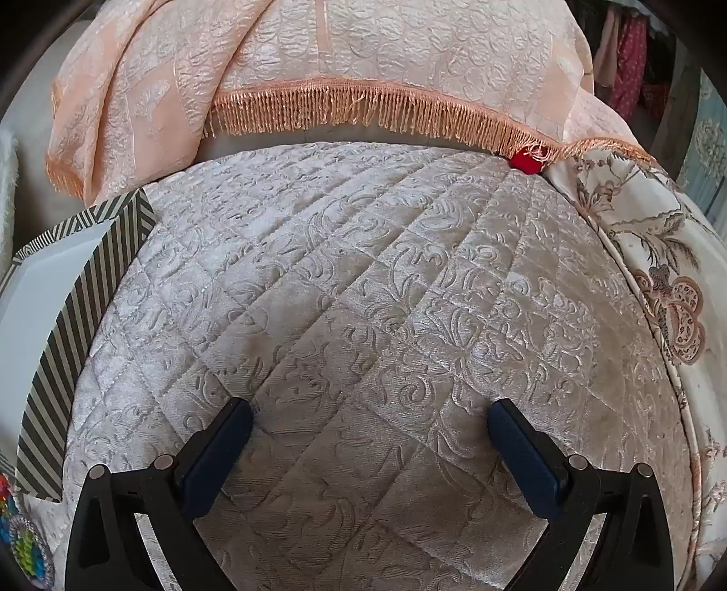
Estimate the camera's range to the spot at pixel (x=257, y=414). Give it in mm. I'd say 108 millimeters.
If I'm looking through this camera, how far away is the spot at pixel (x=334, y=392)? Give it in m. It's 0.114 meters away.
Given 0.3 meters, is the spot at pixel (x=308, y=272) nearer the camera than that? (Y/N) Y
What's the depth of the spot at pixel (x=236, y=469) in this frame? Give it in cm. It's roughly 9.3 centimeters from the lens.
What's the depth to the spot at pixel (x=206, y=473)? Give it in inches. I'd estimate 2.6 inches.
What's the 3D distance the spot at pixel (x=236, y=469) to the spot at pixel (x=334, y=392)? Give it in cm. Estimated: 5.3 centimeters.
